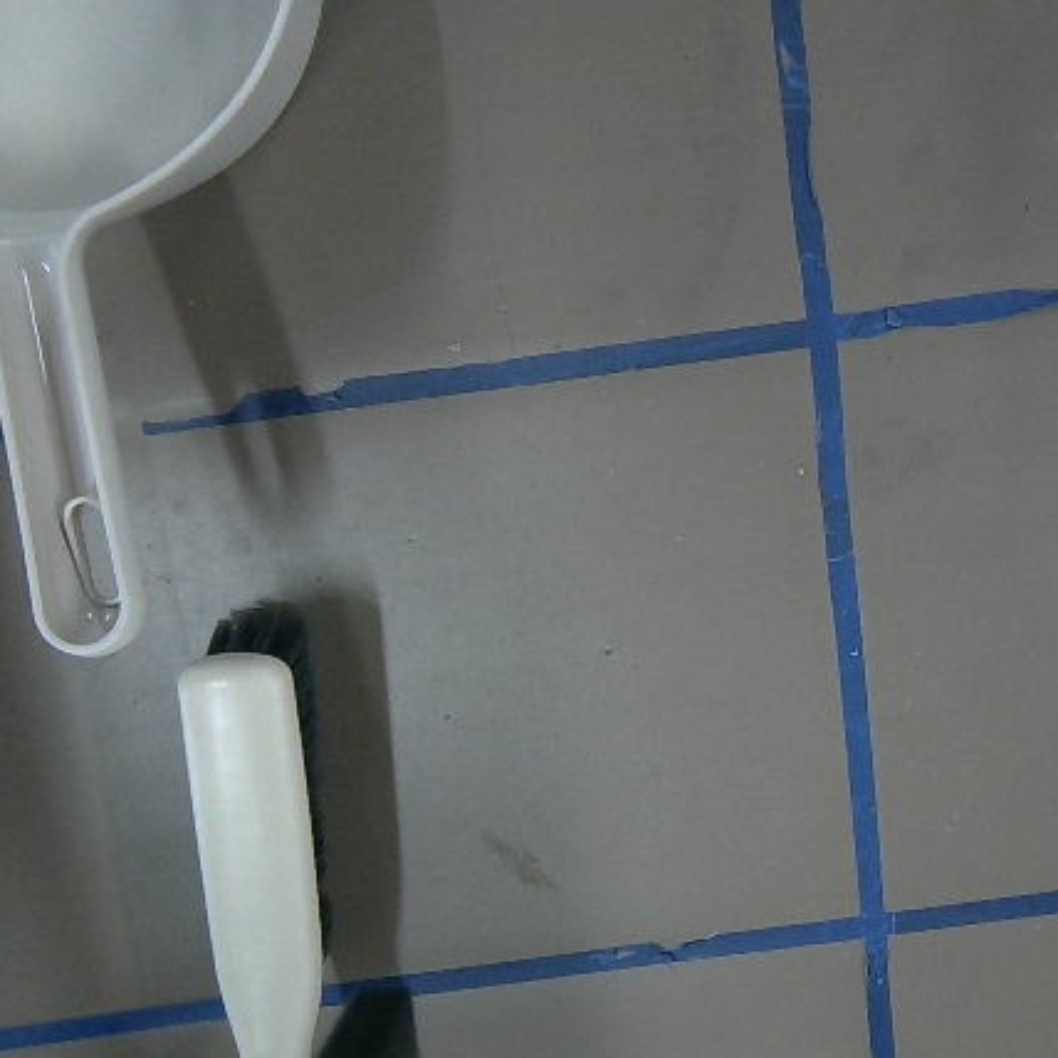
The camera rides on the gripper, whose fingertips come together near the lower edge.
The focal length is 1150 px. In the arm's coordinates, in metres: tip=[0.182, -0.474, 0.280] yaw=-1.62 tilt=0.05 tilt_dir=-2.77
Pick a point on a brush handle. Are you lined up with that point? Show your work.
Brush handle: at (238, 698)
Spot straight below the gripper: (689, 631)
Offset right in the picture ≈ -0.153 m
Offset up in the picture ≈ -0.009 m
Picture right, in the arm's axes = (cos(yaw), sin(yaw)) = (cos(-1.62), sin(-1.62)) = (-0.049, -0.999)
Picture up, in the arm's axes = (-sin(yaw), cos(yaw)) = (0.999, -0.049)
Move = offset right × picture right + offset up × picture up = -0.153 × (-0.049, -0.999) + (-0.009) × (0.999, -0.049) = (-0.001, 0.153) m
Goal = tip + move = (0.182, -0.474) + (-0.001, 0.153) = (0.181, -0.321) m
Length of the move = √((-0.001)² + 0.153²) = 0.153 m
Lined up (within 0.02 m)? 0.153 ≥ 0.02, so no
